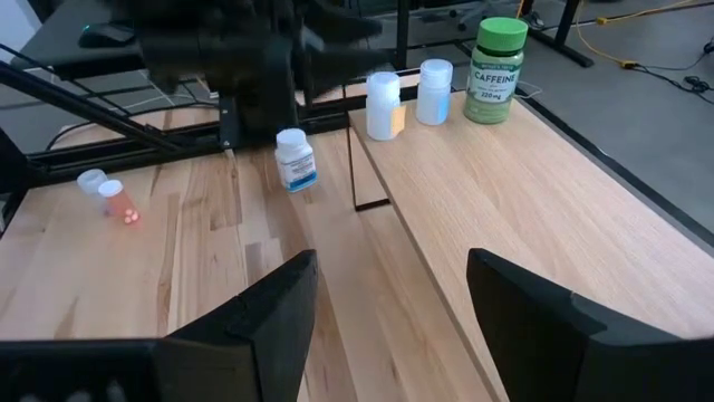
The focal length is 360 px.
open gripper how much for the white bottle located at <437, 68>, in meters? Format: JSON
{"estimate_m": 0.03}
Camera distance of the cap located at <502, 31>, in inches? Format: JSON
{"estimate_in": 13}
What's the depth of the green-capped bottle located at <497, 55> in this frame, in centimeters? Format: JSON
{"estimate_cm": 34}
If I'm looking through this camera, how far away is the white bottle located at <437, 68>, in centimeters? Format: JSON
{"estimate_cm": 35}
